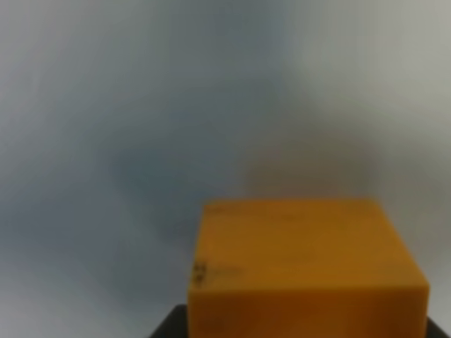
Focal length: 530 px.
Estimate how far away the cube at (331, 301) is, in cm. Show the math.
Actual size ~ 4.2 cm
Opposite edges: (188, 301), (427, 301)
Apparent size = 427 - 188 = 239 px
Distance from the camera = focal length * actual size / apparent size = 530 * 4.2 / 239 = 9.3 cm
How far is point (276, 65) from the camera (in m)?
0.130
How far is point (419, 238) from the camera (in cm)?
14.9
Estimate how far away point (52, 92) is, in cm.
13.0
